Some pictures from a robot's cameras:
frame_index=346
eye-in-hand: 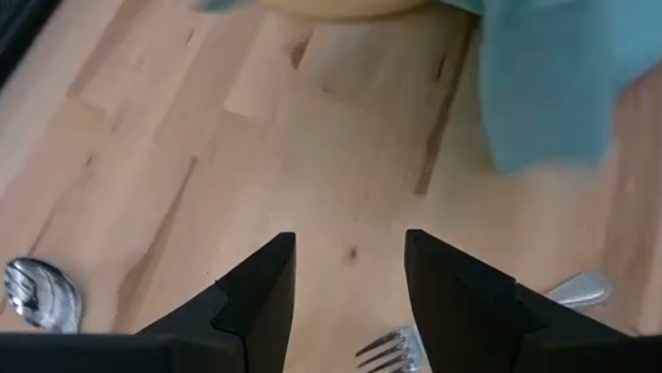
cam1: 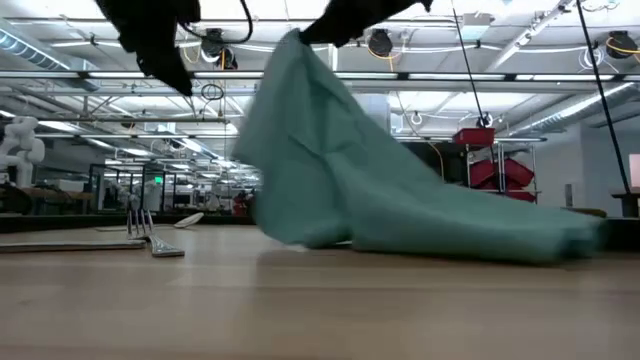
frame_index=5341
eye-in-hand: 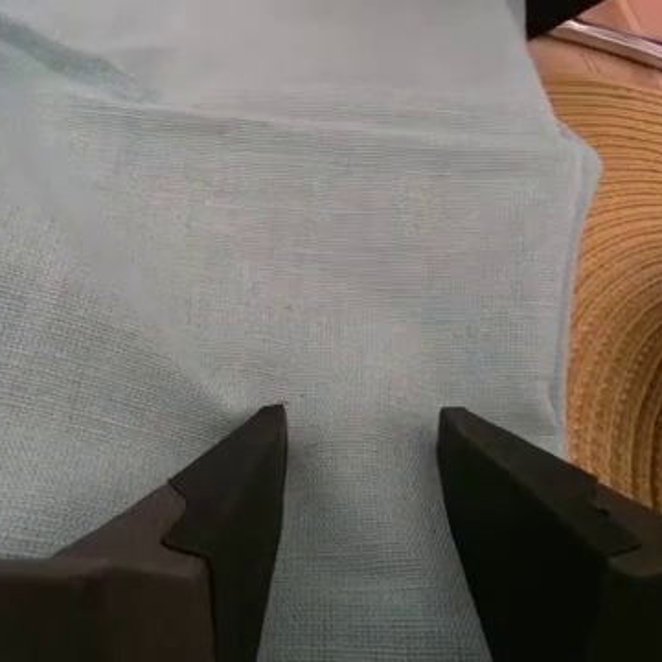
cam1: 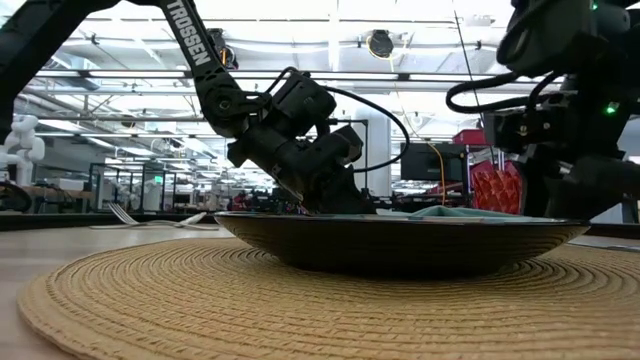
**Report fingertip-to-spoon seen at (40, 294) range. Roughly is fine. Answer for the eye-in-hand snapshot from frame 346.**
10in

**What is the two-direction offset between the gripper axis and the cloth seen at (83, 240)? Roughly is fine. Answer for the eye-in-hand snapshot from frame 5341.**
2in left, then 1in up

